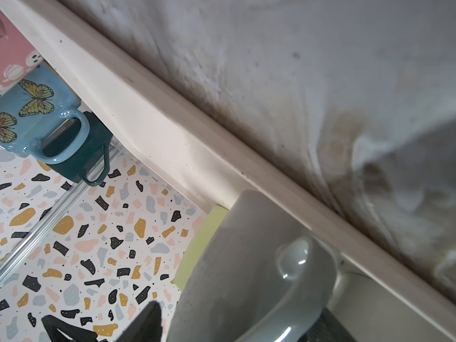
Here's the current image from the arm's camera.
Q1. To spot the dark green mug at (75, 168) near the beginning of an edge-to-edge sweep of the photo, should the sweep begin at the right or left edge?
A1. left

Q2. Hit the dark green mug at (75, 168) sideways toward the nearest side edge of the frame. Which way is that, left or right?
A2. left

